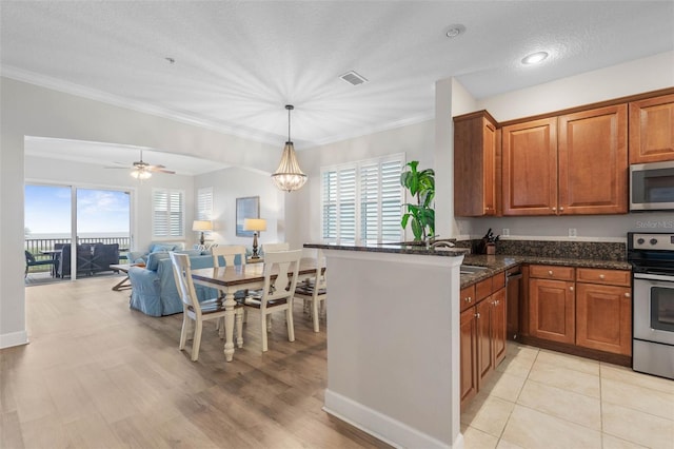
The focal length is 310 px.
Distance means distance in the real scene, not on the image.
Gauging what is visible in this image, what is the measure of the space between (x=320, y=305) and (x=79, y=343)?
298 cm

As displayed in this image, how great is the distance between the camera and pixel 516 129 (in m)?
3.49

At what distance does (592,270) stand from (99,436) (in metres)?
4.01

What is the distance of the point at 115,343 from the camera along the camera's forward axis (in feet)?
11.2

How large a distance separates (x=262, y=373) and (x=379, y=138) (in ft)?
13.1

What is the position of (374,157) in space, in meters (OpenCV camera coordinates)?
(0.64, -1.15, 5.27)

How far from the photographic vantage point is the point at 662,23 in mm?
2500

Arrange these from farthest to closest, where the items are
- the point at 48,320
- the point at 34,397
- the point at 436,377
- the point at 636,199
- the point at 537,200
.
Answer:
the point at 48,320 → the point at 537,200 → the point at 636,199 → the point at 34,397 → the point at 436,377

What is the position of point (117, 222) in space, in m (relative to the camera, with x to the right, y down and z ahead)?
(-6.00, -0.04, 8.37)

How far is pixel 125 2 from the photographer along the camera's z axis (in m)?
2.27

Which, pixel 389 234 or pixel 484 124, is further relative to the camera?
pixel 389 234

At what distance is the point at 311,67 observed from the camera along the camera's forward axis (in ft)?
10.6

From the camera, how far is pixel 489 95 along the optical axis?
12.6 ft

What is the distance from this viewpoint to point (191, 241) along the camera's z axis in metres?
9.47

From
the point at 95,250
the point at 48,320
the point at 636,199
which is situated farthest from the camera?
the point at 95,250

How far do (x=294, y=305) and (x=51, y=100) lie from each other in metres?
4.13

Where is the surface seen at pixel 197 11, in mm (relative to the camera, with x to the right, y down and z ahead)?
(-1074, -1642, 2355)

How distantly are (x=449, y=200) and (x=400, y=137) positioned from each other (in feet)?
6.28

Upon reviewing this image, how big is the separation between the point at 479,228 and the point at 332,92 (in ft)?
8.49

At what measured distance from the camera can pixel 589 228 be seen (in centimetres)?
333

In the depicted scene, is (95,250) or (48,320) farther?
(95,250)

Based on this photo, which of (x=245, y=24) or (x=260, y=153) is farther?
(x=260, y=153)

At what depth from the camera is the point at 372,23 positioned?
2.51 meters
